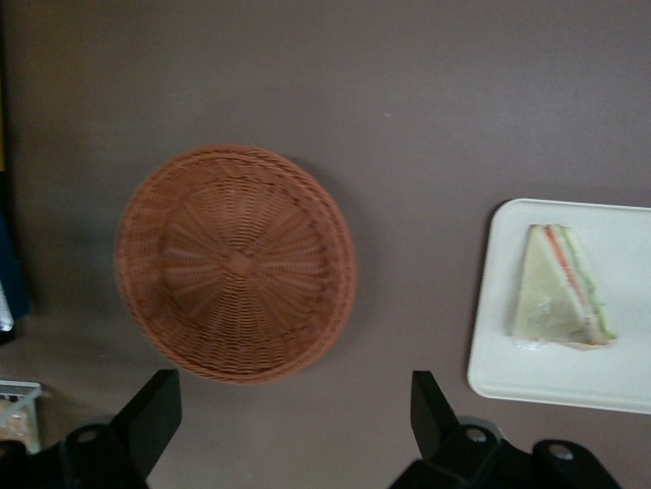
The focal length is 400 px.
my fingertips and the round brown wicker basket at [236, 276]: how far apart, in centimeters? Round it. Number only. 36
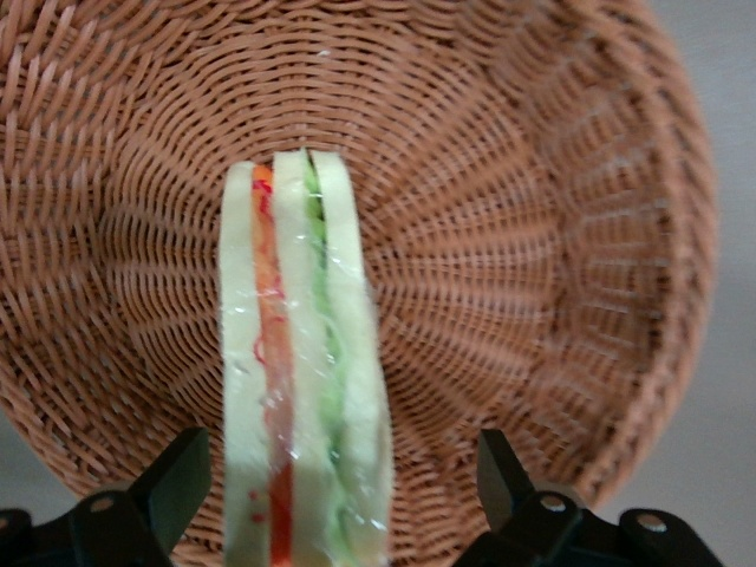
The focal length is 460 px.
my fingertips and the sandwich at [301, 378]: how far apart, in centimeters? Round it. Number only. 4
